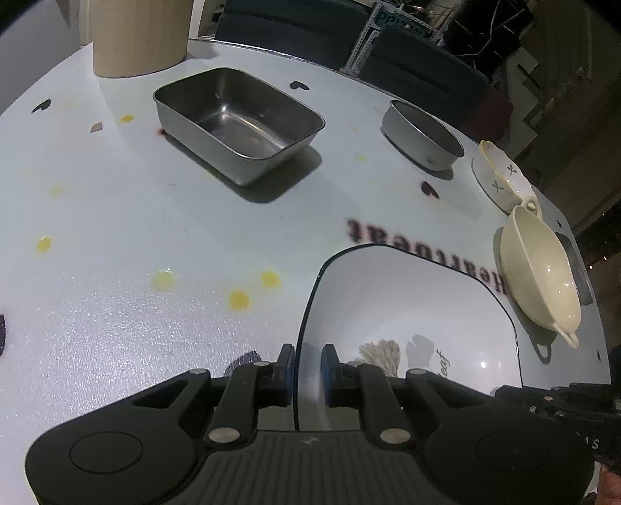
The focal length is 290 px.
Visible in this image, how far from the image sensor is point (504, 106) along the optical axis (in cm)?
135.3

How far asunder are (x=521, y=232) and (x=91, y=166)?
0.517m

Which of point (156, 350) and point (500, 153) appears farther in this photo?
point (500, 153)

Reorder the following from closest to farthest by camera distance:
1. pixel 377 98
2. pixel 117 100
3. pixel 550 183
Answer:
pixel 117 100 → pixel 377 98 → pixel 550 183

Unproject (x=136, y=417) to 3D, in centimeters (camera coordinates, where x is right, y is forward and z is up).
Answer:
(-4.6, 6.0, -3.5)

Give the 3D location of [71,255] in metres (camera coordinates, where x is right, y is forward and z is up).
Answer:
(-0.170, 0.155, 0.021)

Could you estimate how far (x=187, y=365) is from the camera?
15.9 cm

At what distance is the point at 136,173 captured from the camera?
0.652 ft

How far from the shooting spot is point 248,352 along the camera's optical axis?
176 mm

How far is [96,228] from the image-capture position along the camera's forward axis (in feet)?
0.556

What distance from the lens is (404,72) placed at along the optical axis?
0.646 meters

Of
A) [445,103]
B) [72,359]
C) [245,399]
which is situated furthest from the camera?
[445,103]

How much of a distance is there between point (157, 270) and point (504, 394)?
272mm

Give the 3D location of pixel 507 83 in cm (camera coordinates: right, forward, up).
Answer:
(137.1, 129.3, 139.3)

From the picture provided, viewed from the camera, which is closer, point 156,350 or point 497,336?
point 156,350

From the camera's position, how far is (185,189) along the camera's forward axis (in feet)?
0.685

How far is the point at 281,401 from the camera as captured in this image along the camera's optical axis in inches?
3.96

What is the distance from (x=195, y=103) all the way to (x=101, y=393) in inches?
10.42

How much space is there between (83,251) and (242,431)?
0.184 m

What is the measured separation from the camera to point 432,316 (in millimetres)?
208

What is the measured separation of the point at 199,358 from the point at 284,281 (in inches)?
3.13

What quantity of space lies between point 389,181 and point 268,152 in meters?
0.135

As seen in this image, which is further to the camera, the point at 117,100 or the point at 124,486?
the point at 117,100
